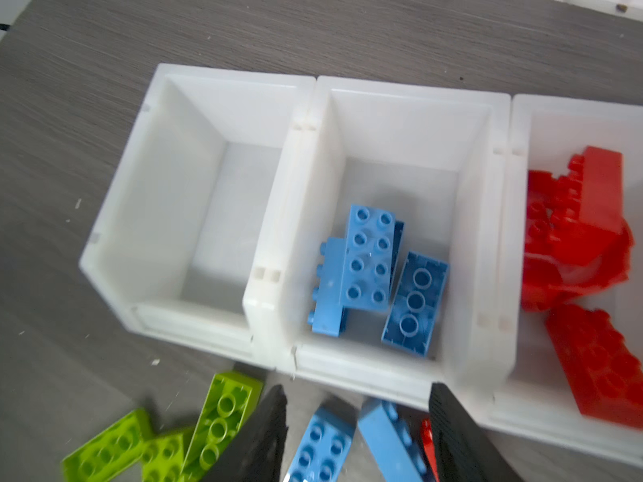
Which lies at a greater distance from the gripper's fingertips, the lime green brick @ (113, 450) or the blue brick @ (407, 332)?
lime green brick

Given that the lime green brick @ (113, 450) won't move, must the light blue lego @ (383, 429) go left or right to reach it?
left

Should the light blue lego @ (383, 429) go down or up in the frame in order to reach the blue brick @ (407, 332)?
up

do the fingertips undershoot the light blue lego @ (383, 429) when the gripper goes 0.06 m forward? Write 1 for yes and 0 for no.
0

